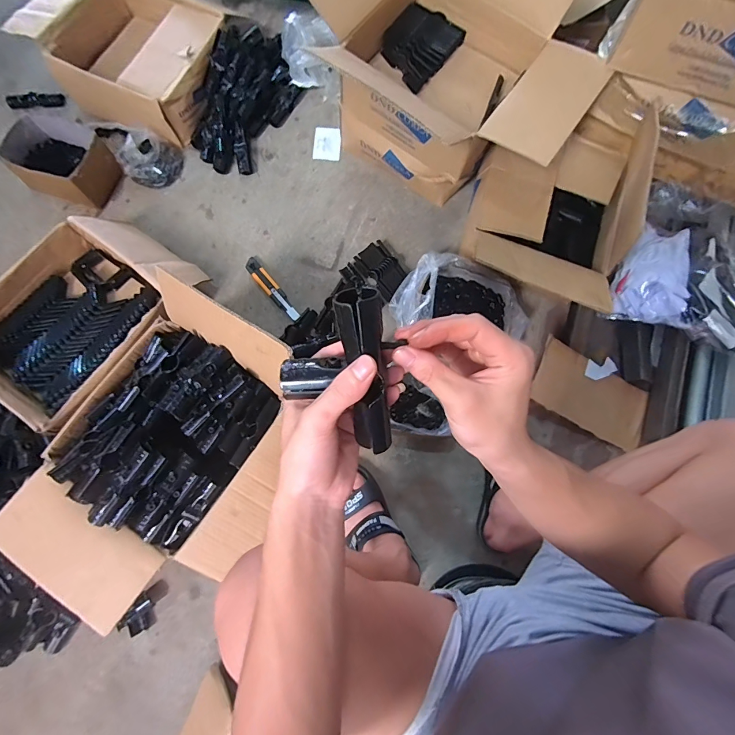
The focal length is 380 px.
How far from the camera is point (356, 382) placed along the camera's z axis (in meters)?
0.26

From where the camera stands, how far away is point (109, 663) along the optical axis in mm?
684

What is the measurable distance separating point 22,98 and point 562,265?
1.32 metres

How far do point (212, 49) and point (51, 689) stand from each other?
1326 millimetres

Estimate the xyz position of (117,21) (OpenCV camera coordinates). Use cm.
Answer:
(-62.4, -86.3, 94.0)

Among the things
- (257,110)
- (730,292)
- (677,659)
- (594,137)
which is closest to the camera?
(677,659)

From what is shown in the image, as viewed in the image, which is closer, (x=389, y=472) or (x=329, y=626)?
(x=329, y=626)

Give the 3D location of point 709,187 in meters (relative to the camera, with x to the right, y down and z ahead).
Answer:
(0.751, -0.395, 0.827)

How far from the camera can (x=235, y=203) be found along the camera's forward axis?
91.2 centimetres

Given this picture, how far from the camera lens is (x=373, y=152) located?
866 mm

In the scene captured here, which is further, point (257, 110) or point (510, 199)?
point (257, 110)

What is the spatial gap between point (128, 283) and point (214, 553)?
588mm

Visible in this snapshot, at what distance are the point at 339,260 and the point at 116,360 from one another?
1.632 ft

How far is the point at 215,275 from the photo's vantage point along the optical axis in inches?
34.16

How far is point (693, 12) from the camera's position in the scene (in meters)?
0.56

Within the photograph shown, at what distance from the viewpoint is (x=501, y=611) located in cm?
48.1

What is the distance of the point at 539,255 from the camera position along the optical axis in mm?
708

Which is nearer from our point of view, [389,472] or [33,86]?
[389,472]

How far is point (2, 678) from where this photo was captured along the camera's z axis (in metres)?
0.67

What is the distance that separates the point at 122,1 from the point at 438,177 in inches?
35.58

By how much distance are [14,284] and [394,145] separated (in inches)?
32.08

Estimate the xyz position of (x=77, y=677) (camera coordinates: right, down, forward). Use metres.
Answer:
(-0.518, 0.555, 0.674)

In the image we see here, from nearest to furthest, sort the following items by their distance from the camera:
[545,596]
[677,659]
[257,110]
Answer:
[677,659] → [545,596] → [257,110]
